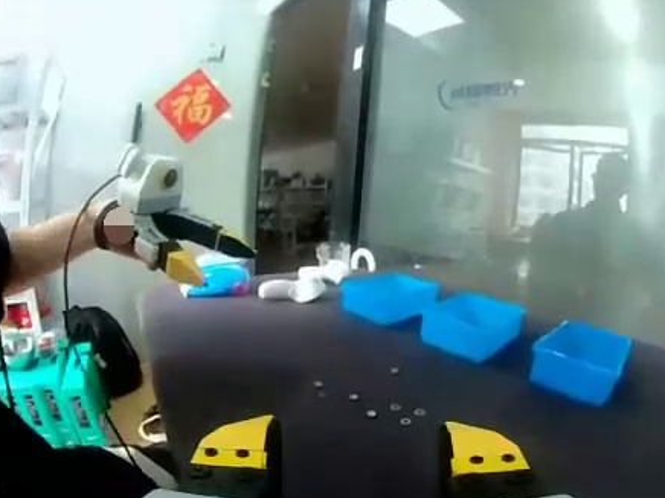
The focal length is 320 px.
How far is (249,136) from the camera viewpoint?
1793mm

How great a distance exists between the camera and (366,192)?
107.0 cm

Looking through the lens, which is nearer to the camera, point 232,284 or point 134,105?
point 232,284

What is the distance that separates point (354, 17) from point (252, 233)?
51.91 inches

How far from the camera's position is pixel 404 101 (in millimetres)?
900

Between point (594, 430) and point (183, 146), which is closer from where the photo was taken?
point (594, 430)

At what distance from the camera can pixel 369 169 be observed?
105.3cm

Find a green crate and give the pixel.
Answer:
(43, 399)

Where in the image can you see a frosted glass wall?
(594, 125)

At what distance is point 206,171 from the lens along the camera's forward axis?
1709 mm

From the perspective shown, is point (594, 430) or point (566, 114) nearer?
point (594, 430)

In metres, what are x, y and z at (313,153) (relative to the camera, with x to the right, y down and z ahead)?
(-0.092, -0.439, 1.433)

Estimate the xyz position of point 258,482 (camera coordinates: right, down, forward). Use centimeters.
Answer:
(-2.0, 5.7, 6.3)

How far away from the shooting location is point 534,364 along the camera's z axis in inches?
12.61

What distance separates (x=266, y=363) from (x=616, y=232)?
0.657 metres

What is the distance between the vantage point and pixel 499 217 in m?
0.676

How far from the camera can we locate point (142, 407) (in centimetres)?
114.2

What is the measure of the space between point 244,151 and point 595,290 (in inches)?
70.83
